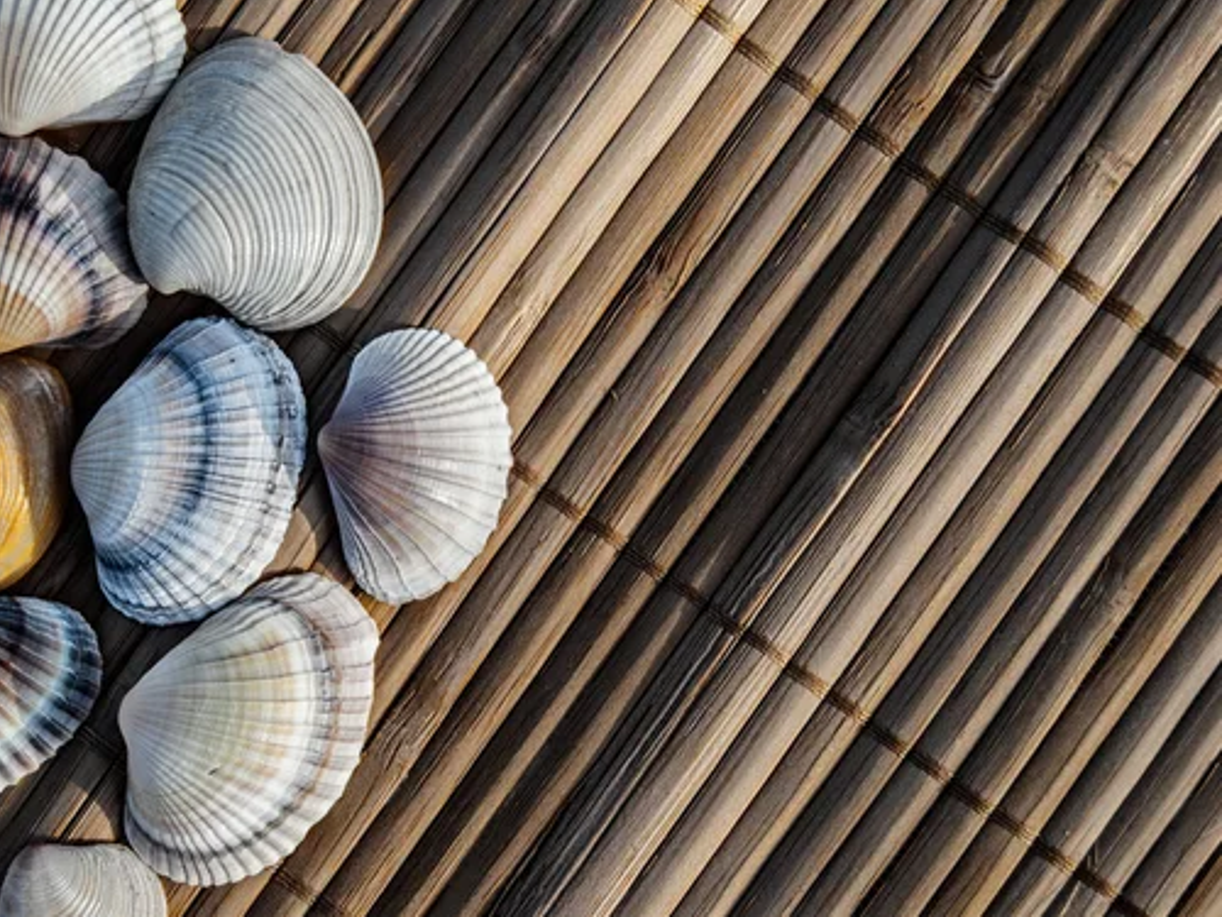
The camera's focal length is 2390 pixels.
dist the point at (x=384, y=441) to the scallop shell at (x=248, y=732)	3.3 cm
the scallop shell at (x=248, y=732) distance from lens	24.8 cm
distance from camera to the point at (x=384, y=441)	24.9 cm
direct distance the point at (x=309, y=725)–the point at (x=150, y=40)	7.3 cm
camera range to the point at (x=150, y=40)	24.9 cm
